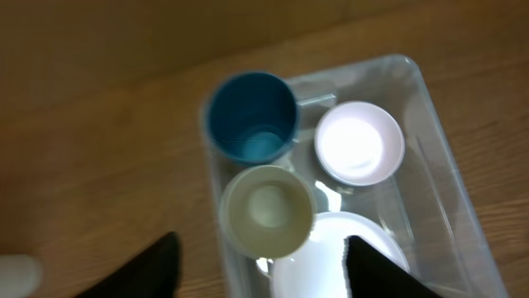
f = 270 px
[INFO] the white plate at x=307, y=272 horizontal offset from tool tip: 2.4 inches right.
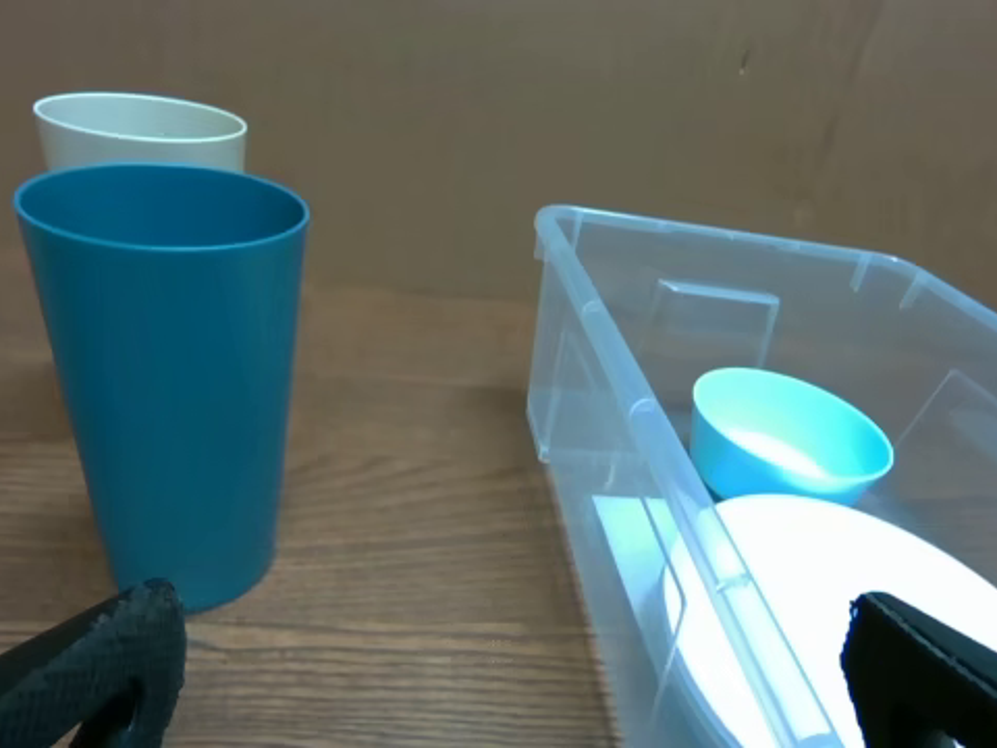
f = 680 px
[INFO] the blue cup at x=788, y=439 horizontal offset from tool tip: 6.9 inches right.
